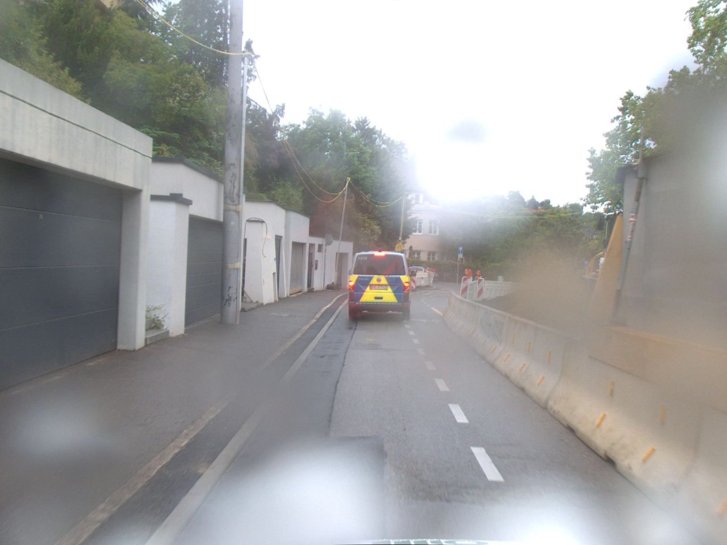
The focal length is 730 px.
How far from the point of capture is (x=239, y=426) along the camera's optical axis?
6.78 metres

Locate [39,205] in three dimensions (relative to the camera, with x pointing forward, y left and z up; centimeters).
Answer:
(831, 361, 71)

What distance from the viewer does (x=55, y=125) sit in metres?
7.98

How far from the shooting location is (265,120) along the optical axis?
38.8 m

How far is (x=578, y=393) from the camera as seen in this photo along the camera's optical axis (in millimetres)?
7478

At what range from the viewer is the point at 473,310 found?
1652 centimetres

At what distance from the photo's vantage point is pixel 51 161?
26.5 ft

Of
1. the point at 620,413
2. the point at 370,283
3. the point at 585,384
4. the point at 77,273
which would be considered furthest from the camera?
the point at 370,283

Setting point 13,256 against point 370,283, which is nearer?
point 13,256

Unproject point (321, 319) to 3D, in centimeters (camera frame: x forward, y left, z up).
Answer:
(2031, 116, -124)

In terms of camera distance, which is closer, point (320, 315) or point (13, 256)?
point (13, 256)

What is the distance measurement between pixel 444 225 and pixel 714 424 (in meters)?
70.5

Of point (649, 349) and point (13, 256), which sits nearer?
point (649, 349)

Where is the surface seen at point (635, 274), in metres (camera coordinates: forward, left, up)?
(7.34, -2.76, -0.02)

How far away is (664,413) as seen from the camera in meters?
5.42

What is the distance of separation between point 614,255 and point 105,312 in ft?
22.9

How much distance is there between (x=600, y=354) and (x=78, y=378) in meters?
5.79

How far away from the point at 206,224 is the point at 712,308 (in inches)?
517

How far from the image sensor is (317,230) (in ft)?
144

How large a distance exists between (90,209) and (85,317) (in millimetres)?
1375

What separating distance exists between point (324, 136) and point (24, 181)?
41.8m

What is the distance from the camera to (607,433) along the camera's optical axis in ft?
20.6

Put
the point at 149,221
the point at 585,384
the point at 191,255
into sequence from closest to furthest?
the point at 585,384 < the point at 149,221 < the point at 191,255
